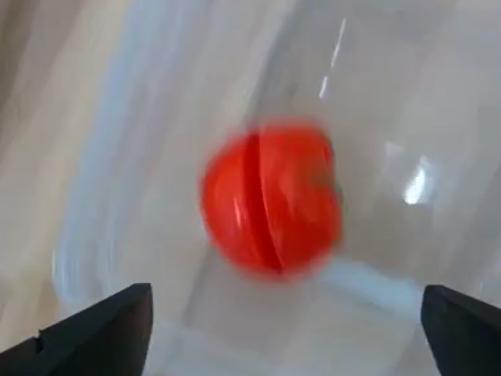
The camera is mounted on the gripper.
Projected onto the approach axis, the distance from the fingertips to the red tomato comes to five centimetres.
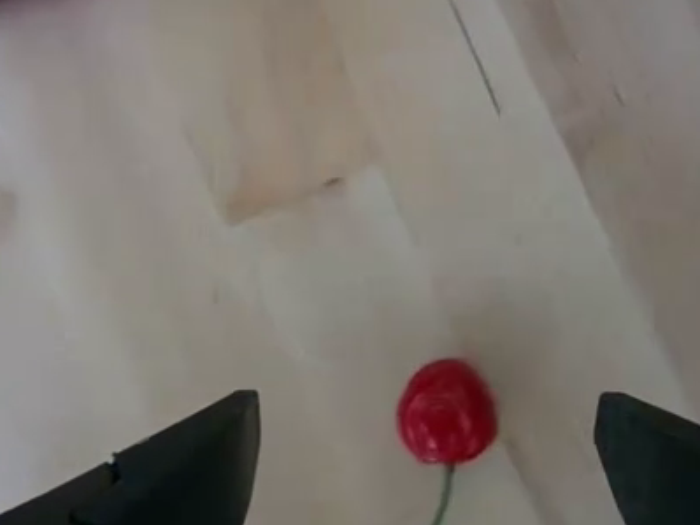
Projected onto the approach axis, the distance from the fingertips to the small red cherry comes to two centimetres.
